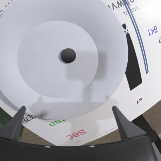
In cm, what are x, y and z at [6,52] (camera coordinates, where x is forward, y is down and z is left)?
(12.0, -4.2, 11.0)

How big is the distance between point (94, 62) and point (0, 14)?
0.560 feet

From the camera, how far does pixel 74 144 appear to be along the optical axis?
28.8 cm

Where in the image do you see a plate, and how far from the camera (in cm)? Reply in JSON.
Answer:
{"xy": [41, 64], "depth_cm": 14.6}

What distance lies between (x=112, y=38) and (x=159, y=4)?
151 mm

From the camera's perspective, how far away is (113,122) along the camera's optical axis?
0.842 feet

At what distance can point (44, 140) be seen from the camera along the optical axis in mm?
1541

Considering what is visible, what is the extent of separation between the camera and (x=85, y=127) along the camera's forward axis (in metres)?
0.246

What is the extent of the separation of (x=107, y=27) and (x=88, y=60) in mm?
59

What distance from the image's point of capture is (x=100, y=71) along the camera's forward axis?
16.7 centimetres

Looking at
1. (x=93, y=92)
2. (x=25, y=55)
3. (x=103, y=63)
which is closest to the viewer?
(x=25, y=55)

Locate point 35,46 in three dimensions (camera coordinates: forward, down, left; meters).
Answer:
(0.132, -0.050, 0.065)

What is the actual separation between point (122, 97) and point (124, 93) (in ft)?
0.035

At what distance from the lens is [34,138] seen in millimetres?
1481

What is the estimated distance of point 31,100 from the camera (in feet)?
0.549

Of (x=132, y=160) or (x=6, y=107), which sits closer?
(x=132, y=160)

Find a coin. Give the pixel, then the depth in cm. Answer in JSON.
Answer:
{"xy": [68, 55], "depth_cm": 14.6}

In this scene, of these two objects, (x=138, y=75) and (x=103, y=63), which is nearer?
(x=103, y=63)

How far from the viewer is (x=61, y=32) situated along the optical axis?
0.130 meters
